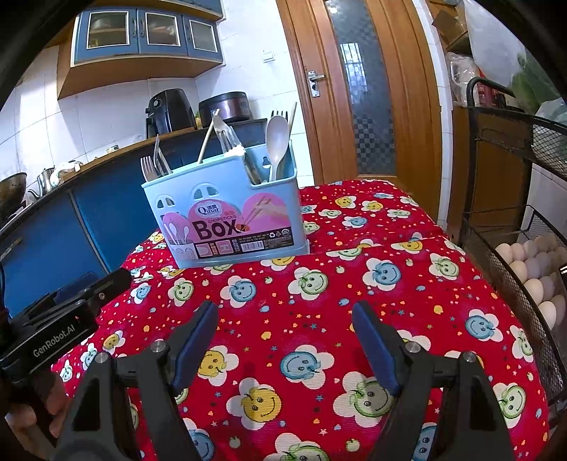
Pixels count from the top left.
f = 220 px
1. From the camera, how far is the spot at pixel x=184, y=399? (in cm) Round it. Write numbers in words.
Thirteen centimetres.
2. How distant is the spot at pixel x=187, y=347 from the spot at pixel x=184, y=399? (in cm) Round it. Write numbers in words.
Ten centimetres.
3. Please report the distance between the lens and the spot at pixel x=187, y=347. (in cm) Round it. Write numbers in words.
Seven centimetres.
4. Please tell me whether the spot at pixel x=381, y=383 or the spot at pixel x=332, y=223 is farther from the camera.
The spot at pixel x=332, y=223.
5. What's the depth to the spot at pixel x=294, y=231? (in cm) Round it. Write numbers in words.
Twenty-five centimetres.
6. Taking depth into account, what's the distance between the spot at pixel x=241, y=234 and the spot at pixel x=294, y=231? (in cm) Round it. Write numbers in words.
Six centimetres.
